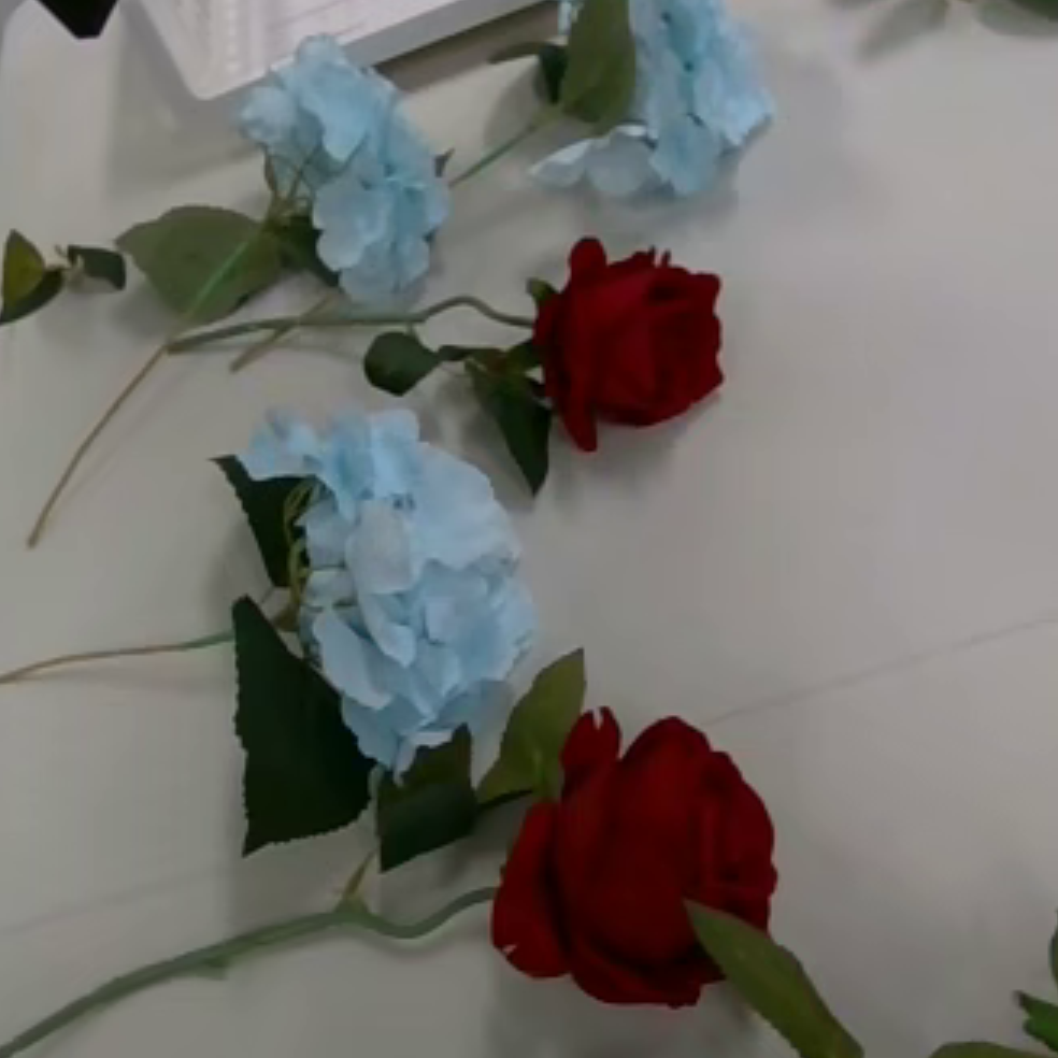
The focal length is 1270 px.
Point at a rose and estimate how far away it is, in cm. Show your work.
Pixel: (604, 882)
Endpoints: (600, 996), (694, 729)
Apparent span = sqrt((694 - 600)^2 + (996 - 729)^2) = 283 px
True span ≈ 8.6 cm
Depth = focal length * true span / apparent span = 1270 * 8.6 / 283 = 38.6 cm
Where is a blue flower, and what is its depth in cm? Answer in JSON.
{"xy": [417, 604], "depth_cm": 46.5}
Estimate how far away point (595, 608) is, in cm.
50.1
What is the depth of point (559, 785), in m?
0.43
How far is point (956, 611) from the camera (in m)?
0.45
